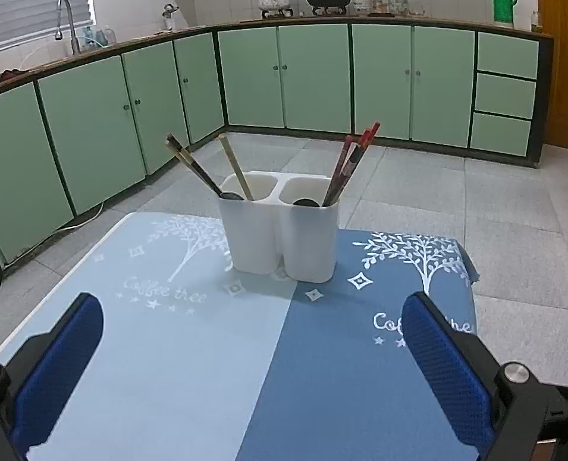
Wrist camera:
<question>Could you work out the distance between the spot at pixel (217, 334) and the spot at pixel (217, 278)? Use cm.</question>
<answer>around 10.1 cm</answer>
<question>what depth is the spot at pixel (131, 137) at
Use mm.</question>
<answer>around 1740 mm</answer>
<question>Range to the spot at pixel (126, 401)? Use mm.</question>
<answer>around 333 mm</answer>
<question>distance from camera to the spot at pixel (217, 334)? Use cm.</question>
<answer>around 41.5 cm</answer>
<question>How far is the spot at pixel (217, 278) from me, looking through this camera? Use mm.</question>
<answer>around 498 mm</answer>
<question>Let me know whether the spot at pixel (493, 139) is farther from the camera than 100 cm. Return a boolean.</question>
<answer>true</answer>
